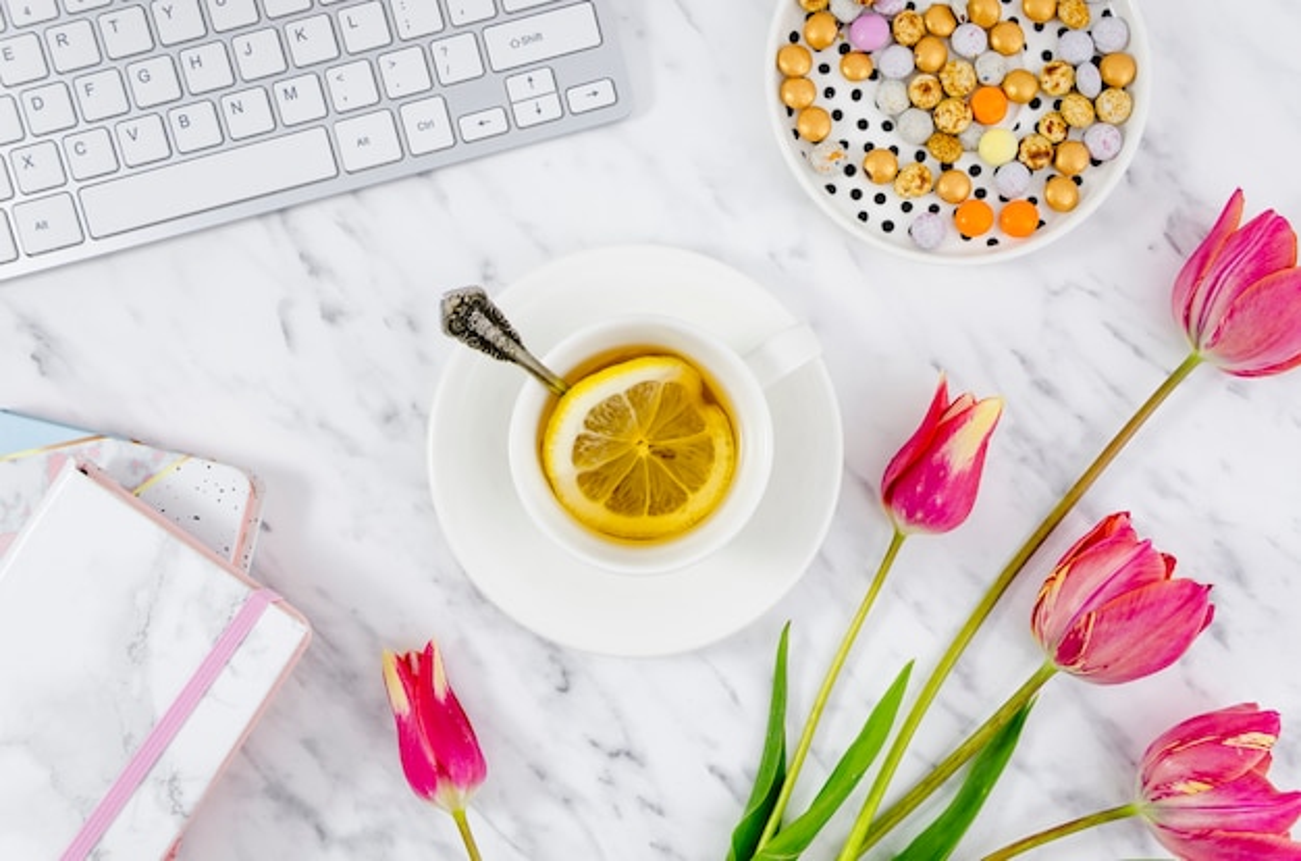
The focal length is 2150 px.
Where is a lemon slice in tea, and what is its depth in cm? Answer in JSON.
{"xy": [639, 450], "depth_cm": 73.1}
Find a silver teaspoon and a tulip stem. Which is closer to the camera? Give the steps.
Silver teaspoon: pixel (491, 333), depth ≈ 69.3 cm
Tulip stem: pixel (998, 593), depth ≈ 77.0 cm
Depths: 69.3 < 77.0
Closer: silver teaspoon
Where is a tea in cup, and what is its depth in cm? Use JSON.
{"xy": [649, 439], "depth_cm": 73.0}
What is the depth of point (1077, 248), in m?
0.793
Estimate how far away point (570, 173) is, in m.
0.786
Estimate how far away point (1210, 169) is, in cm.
79.5
